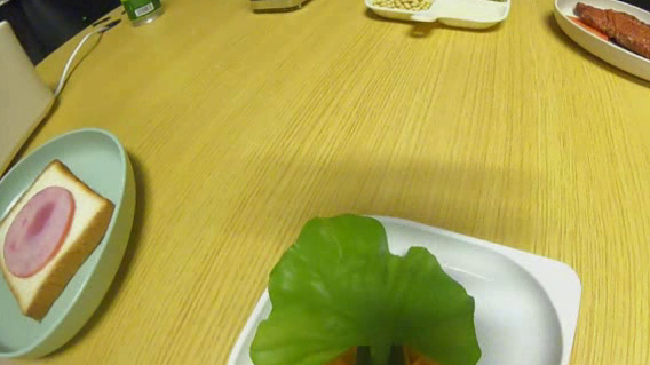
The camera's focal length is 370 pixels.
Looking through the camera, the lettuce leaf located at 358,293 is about 155 millimeters away.
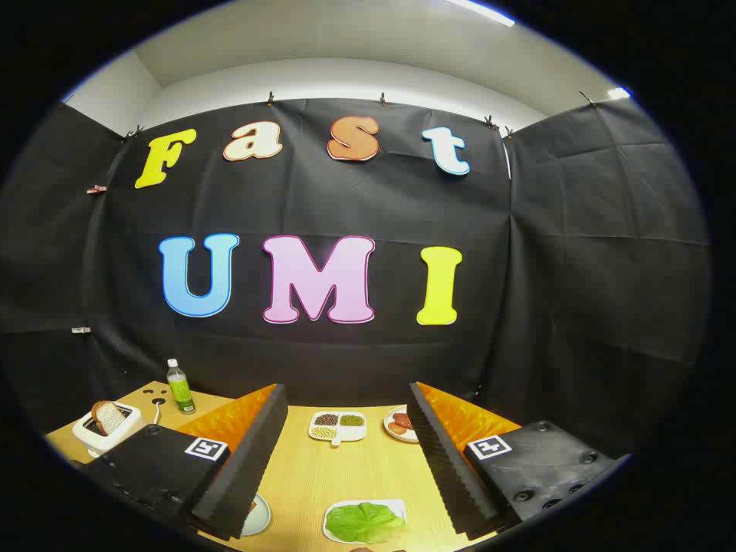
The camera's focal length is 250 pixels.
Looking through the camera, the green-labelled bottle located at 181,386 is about 513 millimeters away.
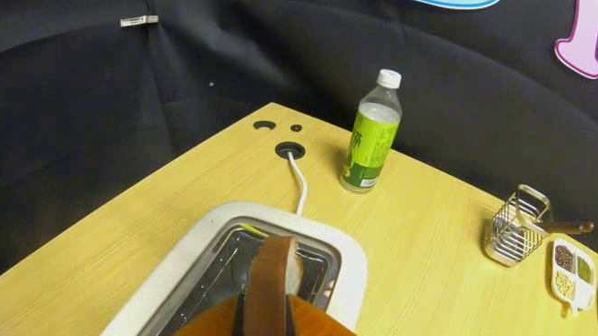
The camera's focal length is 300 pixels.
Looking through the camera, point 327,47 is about 571 millimeters away.
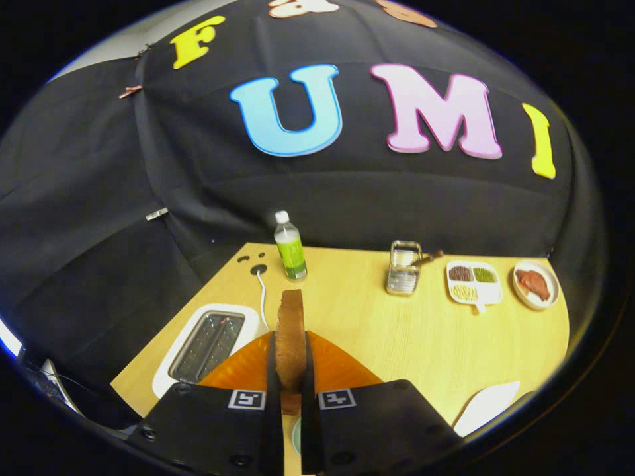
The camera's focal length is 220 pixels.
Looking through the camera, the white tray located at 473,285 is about 427 millimeters away.
